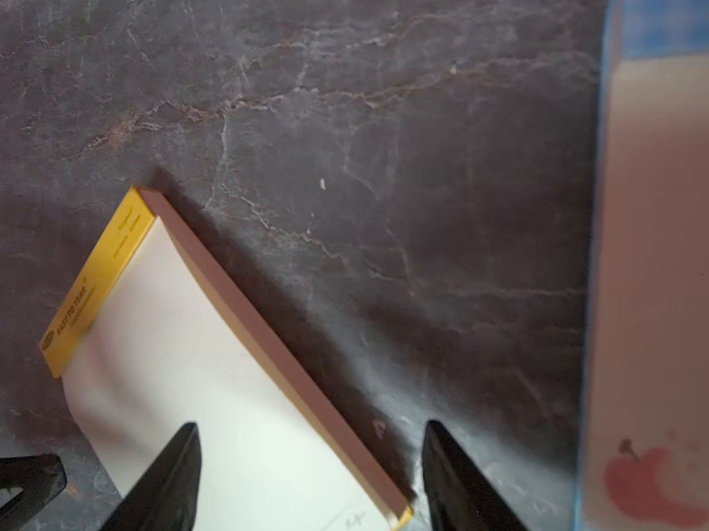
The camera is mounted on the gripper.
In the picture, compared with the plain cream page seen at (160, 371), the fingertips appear lower.
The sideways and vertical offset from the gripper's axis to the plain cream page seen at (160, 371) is 5.6cm to the left and 2.3cm down.
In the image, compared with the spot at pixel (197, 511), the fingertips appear higher.
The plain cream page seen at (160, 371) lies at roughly 14.7cm from the camera.
